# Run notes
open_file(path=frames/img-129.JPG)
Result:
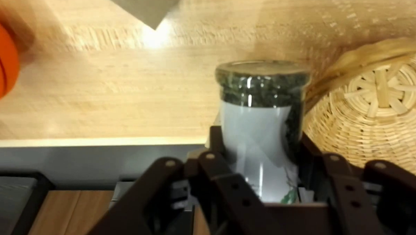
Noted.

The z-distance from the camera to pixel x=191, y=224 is 2046mm.
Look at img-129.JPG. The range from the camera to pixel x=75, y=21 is 223mm.
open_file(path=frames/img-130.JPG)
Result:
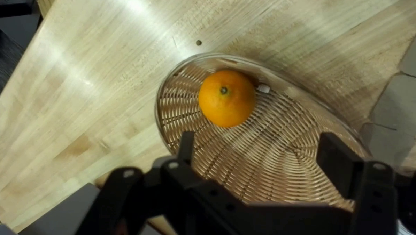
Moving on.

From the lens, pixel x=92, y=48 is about 346mm away.
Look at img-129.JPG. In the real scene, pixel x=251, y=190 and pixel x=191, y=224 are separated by 2127mm, point to point.
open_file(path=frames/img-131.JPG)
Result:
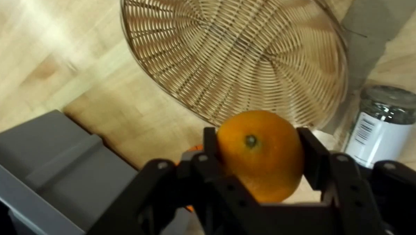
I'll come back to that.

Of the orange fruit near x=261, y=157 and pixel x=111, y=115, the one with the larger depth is pixel x=111, y=115.
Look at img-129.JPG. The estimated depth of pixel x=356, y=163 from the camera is 267mm.
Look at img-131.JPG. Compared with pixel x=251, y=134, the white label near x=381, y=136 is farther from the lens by 74mm.
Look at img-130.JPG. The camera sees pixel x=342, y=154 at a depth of 133mm.
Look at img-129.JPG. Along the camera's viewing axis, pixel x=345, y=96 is 251mm out.
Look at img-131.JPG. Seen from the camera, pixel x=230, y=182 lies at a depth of 97mm.
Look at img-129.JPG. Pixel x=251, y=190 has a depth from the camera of 92mm.
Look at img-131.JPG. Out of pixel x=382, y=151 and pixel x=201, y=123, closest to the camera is pixel x=382, y=151.
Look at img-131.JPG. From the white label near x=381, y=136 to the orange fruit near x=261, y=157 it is 144mm.
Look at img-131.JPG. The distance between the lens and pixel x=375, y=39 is 228mm.
